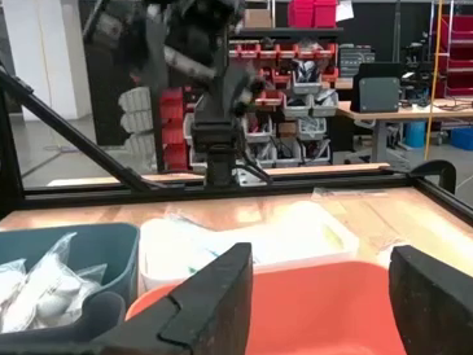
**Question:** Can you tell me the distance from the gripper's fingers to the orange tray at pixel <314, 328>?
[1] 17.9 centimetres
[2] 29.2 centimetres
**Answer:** [2]

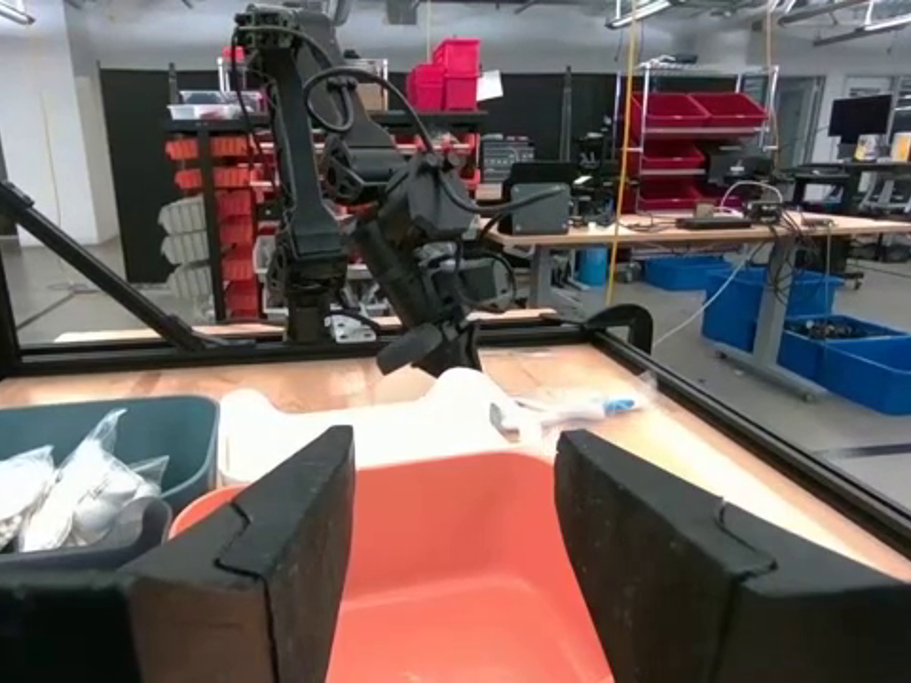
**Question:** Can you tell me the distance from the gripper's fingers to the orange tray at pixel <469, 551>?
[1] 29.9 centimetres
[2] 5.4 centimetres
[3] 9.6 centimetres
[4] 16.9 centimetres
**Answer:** [1]

